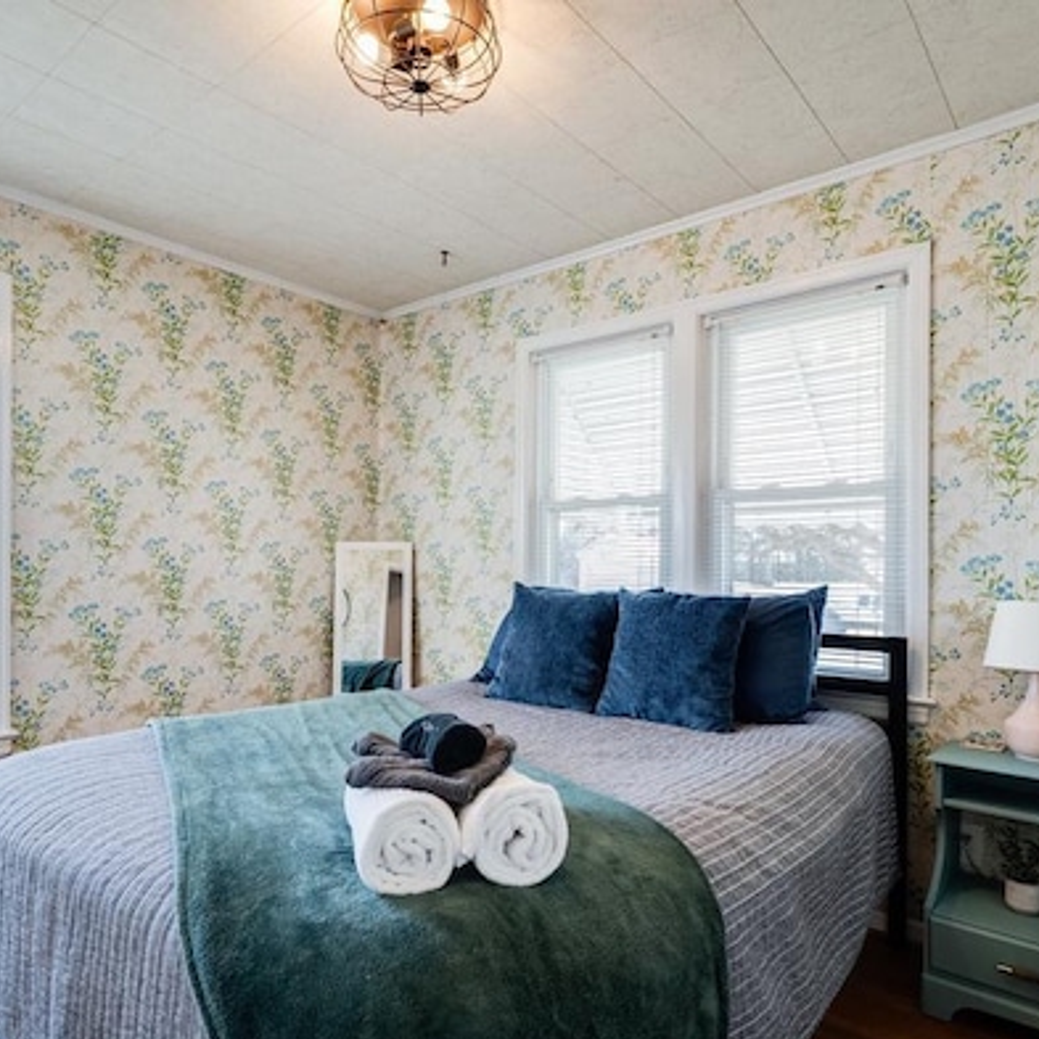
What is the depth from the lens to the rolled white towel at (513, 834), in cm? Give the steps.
Edges: (513, 768), (513, 887)
Actual size parallel to the image plane ≈ 17.2 cm
Apparent size = 887 - 768 = 119 px
Focal length ≈ 740 px
Depth = focal length × actual size / apparent size = 740 × 17.2 / 119 = 107.0 cm
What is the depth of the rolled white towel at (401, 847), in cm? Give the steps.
Edges: (351, 841), (461, 841)
Actual size parallel to the image plane ≈ 15.1 cm
Apparent size = 461 - 351 = 110 px
Depth = focal length × actual size / apparent size = 740 × 15.1 / 110 = 101.6 cm
